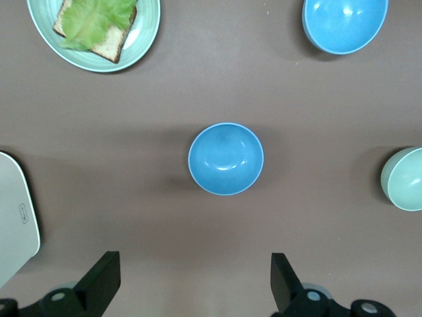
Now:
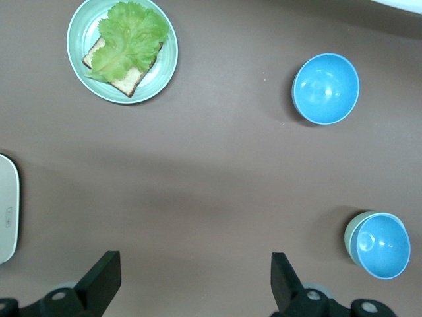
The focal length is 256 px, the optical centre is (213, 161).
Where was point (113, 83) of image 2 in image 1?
[93, 50]
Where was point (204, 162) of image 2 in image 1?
[213, 123]
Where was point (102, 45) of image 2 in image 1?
[69, 5]
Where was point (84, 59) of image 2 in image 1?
[54, 26]
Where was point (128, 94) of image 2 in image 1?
[113, 60]
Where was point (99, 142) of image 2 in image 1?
[95, 121]
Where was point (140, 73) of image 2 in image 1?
[121, 32]
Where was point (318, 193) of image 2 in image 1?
[346, 137]
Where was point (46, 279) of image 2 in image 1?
[78, 266]
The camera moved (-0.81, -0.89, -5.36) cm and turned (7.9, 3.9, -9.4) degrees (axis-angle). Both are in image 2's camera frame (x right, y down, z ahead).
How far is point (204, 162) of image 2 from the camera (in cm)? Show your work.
Match in image 1: (213, 123)
Lens distortion: small
Without the rotation = (213, 123) rotated by (-7.9, -3.9, 9.4) degrees = (199, 157)
Disparity in x = 199 − 204 = -5 px, too small to triangulate
Estimated depth ≈ 53.8 cm
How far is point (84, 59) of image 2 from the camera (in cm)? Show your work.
Match in image 1: (54, 26)
Lens distortion: small
Without the rotation = (54, 26) rotated by (-7.9, -3.9, 9.4) degrees = (62, 39)
Disparity in x = 62 − 84 = -22 px
Pixels from centre = 62 − 213 = -151 px
Depth = (focal length × move right − pixels from centre × move ahead) ÷ disparity = (256 × (-0.81) − (-151) × (-5.36)) ÷ (-22) = (-207.36 − 809.36) ÷ (-22) = -1016.72 ÷ (-22) = 46.2 cm
